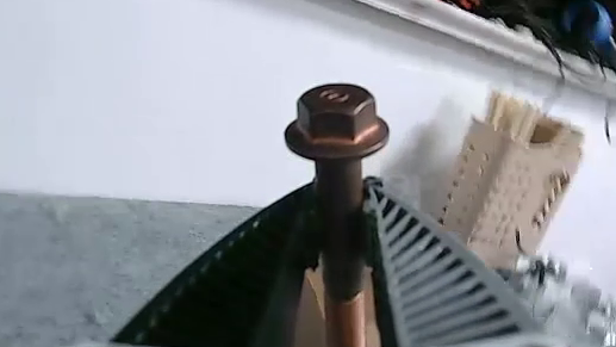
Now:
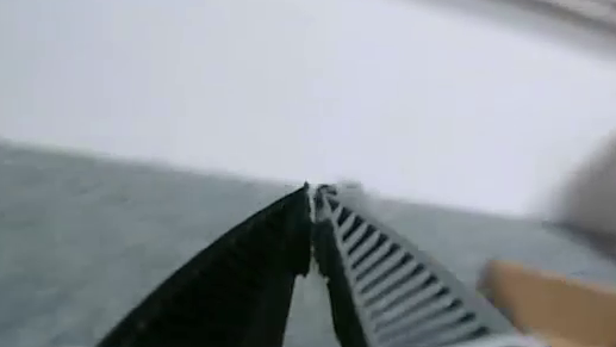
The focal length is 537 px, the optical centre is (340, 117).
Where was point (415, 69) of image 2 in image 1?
[229, 69]
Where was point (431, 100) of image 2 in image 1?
[249, 100]
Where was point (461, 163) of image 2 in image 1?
[283, 162]
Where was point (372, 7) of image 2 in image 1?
[177, 5]
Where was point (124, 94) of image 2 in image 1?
out of view
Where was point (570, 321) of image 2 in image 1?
hidden
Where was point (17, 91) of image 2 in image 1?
out of view
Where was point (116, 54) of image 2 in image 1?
out of view
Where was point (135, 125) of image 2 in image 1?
out of view
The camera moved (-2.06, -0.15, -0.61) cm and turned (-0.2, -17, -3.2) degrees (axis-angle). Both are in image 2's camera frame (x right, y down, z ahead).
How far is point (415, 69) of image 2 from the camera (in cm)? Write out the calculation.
Same point in image 1: (229, 69)
Lens distortion: small
With the camera's turn undone = (229, 69) rotated by (0.2, 17, 3.2) degrees = (393, 66)
Disparity in x = 393 - 415 = -22 px
Pixels from centre = 393 - 340 = 53 px
Depth = (focal length * move right - pixels from centre * move ahead) / disparity = (537 * (-2.06) - 53 * (-0.61)) / (-22) = (-1106.22 - (-32.33)) / (-22) = -1073.89 / (-22) = 48.8 cm
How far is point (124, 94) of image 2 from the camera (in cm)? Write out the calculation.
Same point in image 1: out of view, so can't triangulate
Depth: about 42.7 cm
